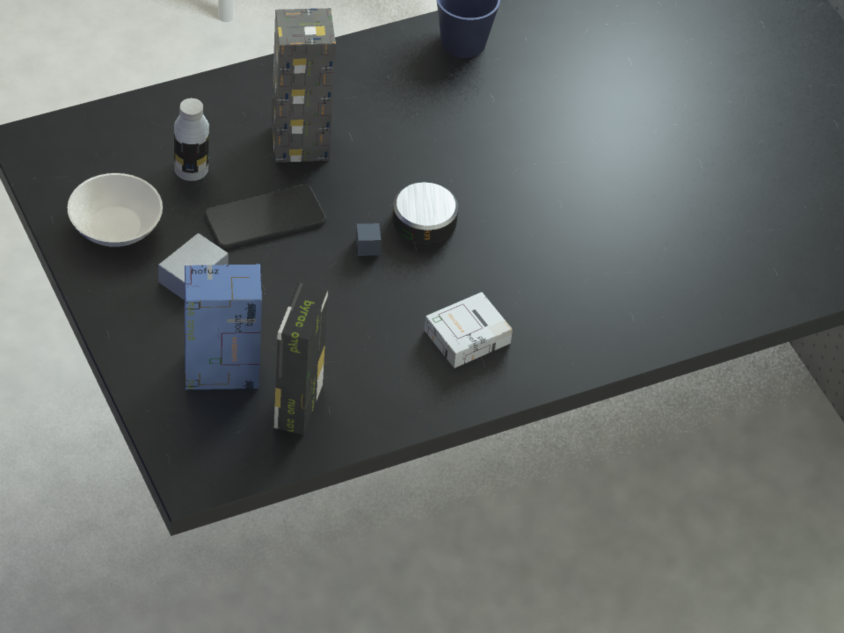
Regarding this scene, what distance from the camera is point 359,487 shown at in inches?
168.91

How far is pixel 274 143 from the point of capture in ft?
12.51

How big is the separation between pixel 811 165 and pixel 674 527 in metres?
0.67

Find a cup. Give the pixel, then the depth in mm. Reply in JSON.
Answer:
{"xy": [466, 25], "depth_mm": 3915}

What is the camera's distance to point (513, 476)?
4.32 m

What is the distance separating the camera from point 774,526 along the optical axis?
168.98 inches

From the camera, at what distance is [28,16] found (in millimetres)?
4912

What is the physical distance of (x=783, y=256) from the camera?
376.9 cm

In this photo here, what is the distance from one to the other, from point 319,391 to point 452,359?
0.17m

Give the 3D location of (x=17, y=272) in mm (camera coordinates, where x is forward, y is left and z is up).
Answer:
(4527, 640, 69)

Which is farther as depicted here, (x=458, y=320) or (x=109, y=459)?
(x=109, y=459)

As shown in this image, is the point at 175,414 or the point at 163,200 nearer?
the point at 175,414

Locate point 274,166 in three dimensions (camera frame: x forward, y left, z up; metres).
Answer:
(3.817, 0.196, 0.200)

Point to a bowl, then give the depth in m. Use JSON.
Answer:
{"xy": [114, 209], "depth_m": 3.742}

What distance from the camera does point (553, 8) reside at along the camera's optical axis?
13.303 feet

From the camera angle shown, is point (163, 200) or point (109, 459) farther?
point (109, 459)

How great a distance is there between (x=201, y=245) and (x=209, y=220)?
75 mm

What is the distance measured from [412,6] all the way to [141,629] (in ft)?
4.54

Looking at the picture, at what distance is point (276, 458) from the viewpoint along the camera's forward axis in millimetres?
3495
